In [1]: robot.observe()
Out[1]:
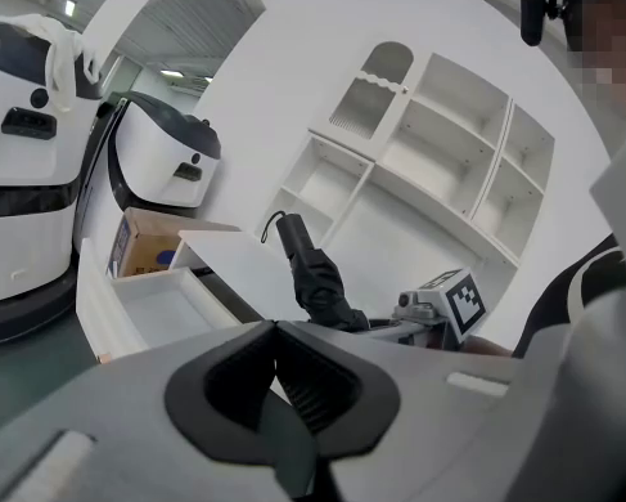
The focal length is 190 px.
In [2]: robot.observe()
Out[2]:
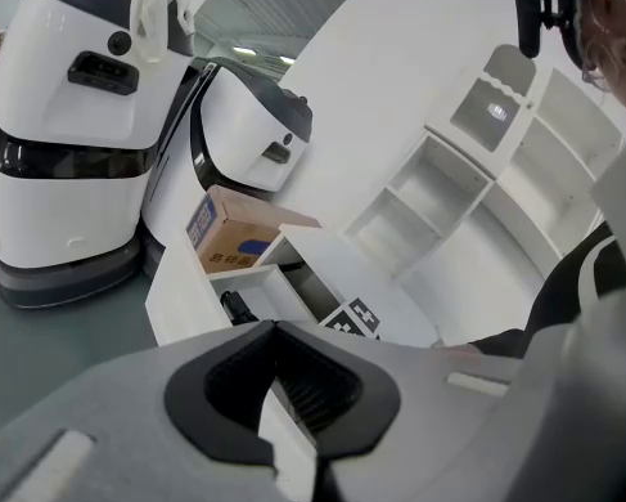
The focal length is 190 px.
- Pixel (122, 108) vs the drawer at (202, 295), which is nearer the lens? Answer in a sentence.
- Out of pixel (122, 108) and the drawer at (202, 295), closest to the camera is the drawer at (202, 295).
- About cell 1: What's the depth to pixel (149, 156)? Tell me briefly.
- The distance between the lens and pixel (149, 156) is 534mm.
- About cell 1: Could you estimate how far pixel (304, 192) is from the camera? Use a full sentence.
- The distance between the camera and pixel (304, 192) comes out to 1012mm.
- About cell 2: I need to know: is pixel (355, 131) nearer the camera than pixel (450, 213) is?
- no
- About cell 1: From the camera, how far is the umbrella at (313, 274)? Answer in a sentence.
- In camera coordinates, the umbrella at (313, 274) has a depth of 208mm.
